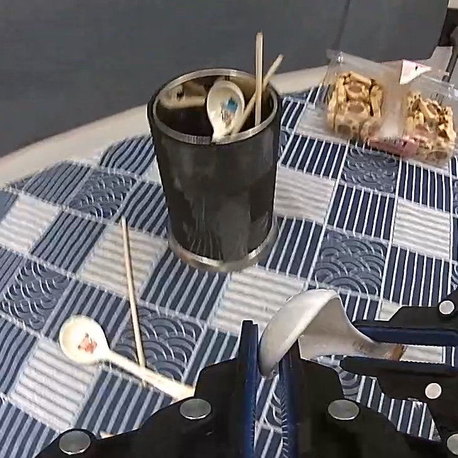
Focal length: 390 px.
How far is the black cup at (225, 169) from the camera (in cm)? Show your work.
Physical span ≈ 9.6 cm
Opposite edges: (158, 167), (275, 172)
Span in the image = √((275 − 158)² + (172 − 167)²) = 117 px
Depth = focal length × physical span ÷ span in the image = 390 × 9.6 ÷ 117 = 32.0 cm
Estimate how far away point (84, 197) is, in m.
0.431
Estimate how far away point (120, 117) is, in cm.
51.5
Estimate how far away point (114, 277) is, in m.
0.370
